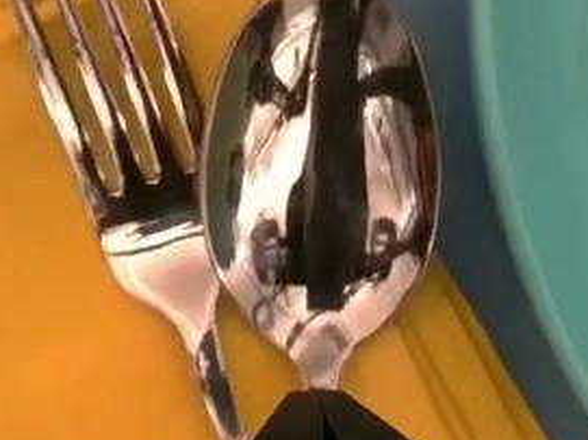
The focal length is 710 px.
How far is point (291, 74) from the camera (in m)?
0.114
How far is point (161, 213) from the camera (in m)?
0.123
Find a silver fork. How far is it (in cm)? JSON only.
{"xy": [144, 211], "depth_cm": 12.3}
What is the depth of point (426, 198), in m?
0.118
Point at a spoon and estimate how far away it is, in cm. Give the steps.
Pixel: (317, 144)
Endpoints: (200, 179), (439, 179)
Apparent span = 439 - 200 = 239 px
Real span ≈ 4.0 cm
Distance from the camera = focal length × real span / apparent span = 710 × 4.0 / 239 = 11.9 cm
